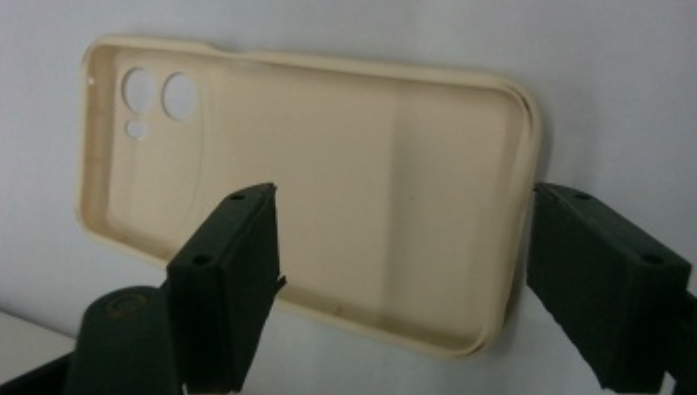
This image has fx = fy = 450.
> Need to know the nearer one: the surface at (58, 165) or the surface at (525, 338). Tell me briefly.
It looks like the surface at (525, 338) is nearer.
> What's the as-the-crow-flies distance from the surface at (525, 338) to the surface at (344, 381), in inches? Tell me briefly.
Around 2.5 in.
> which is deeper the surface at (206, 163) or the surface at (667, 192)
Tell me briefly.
Farther: the surface at (206, 163)
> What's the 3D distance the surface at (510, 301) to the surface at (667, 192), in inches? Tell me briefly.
Around 1.9 in.
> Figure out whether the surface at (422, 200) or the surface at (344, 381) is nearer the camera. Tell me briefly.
The surface at (422, 200) is nearer.
